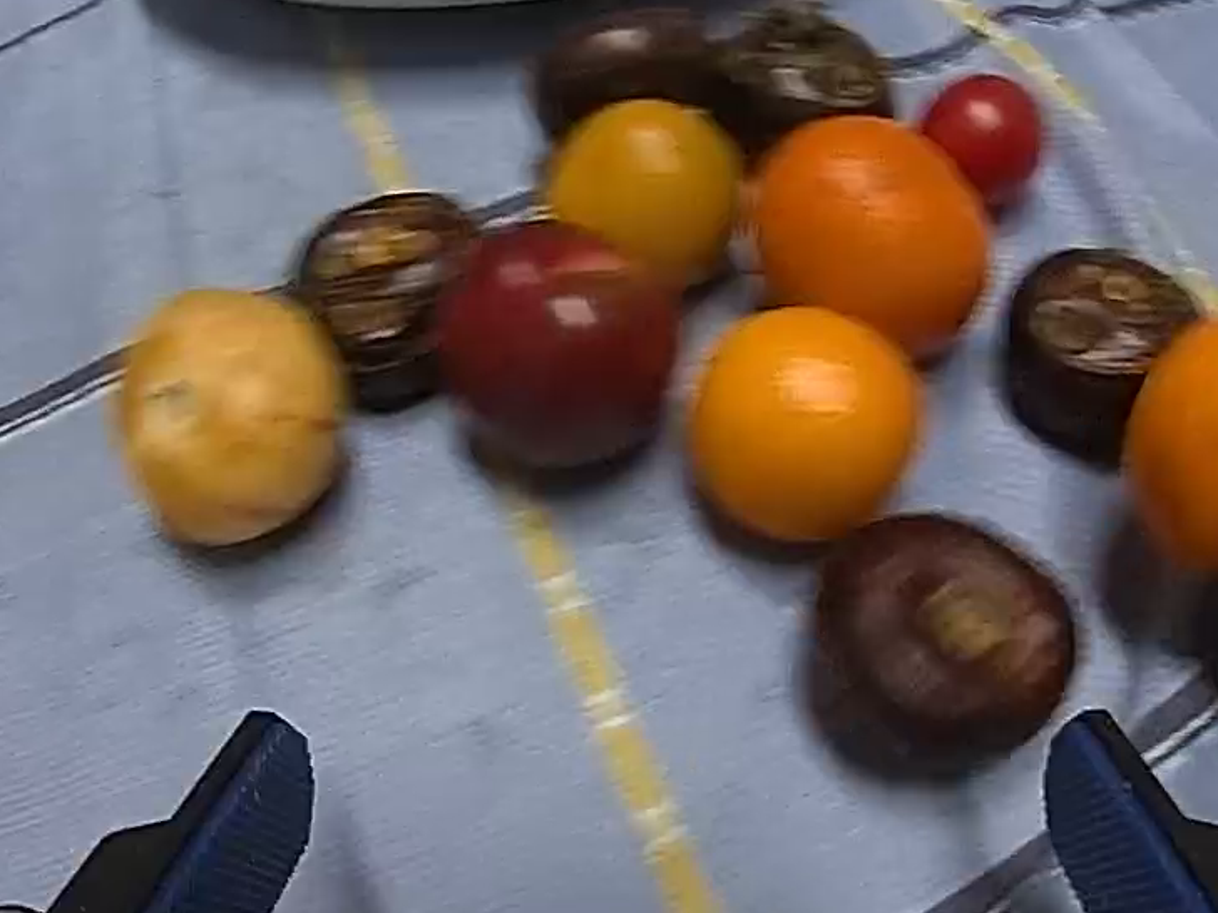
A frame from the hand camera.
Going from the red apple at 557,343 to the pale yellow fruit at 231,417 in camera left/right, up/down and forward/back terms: 0.051 m left, 0.011 m down and 0.005 m back.
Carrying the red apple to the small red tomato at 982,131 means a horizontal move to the right in the frame.
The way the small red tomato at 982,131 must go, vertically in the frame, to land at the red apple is down.
